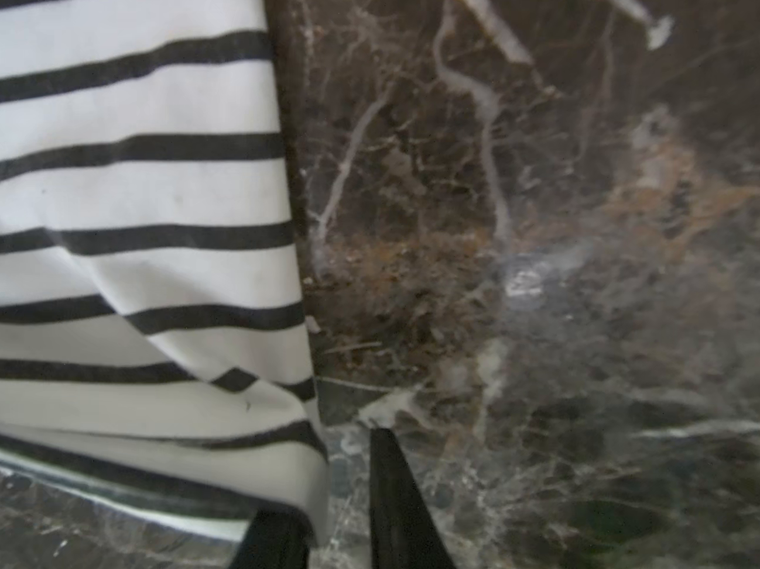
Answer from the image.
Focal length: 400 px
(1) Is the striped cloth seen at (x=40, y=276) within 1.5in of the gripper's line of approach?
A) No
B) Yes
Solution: A) No
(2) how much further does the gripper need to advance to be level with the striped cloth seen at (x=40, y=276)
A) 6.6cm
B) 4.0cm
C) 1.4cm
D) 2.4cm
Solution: D) 2.4cm
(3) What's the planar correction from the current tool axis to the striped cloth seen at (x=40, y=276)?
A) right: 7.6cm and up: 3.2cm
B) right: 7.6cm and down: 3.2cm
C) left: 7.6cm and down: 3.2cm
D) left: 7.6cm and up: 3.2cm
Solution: D) left: 7.6cm and up: 3.2cm
